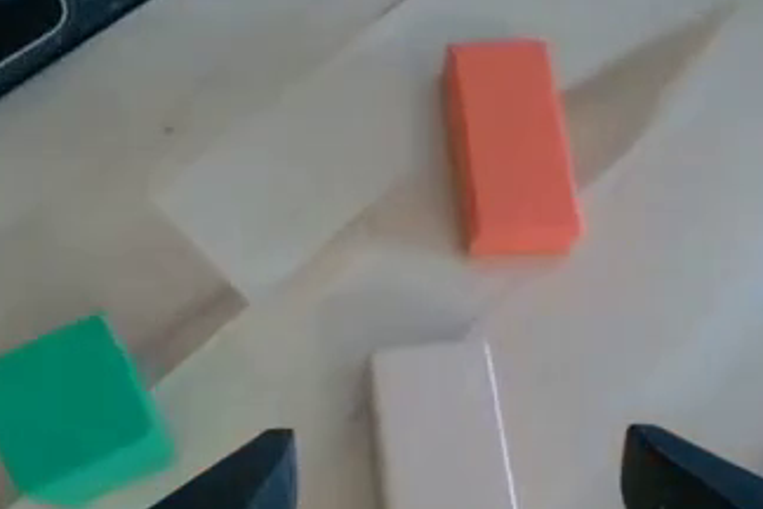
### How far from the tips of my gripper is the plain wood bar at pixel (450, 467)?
7.1 centimetres

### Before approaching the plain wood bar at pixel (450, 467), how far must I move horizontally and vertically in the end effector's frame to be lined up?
0.2 centimetres right, 3.8 centimetres down

